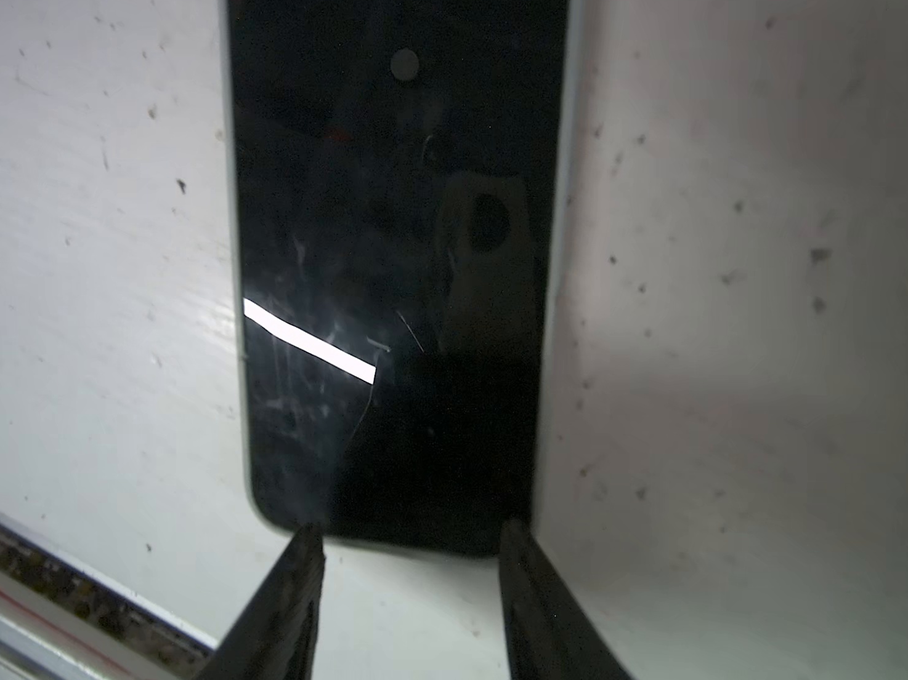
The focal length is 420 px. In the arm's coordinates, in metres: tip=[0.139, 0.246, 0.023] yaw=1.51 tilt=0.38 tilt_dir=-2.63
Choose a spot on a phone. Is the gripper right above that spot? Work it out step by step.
Phone: at (398, 47)
Spot straight below the gripper: (412, 520)
Offset right in the image ≈ -0.002 m
Offset up in the image ≈ 0.100 m
Image right, in the arm's axes = (cos(yaw), sin(yaw)) = (cos(1.51), sin(1.51)) = (0.061, 0.998)
Image up, in the arm's axes = (-sin(yaw), cos(yaw)) = (-0.998, 0.061)
Move = offset right × image right + offset up × image up = -0.002 × (0.061, 0.998) + 0.100 × (-0.998, 0.061) = (-0.100, 0.004) m
Goal = tip + move = (0.139, 0.246) + (-0.100, 0.004) = (0.039, 0.250) m
Length of the move = √((-0.100)² + 0.004²) = 0.100 m
Lined up (within 0.02 m)? 0.100 ≥ 0.02, so no
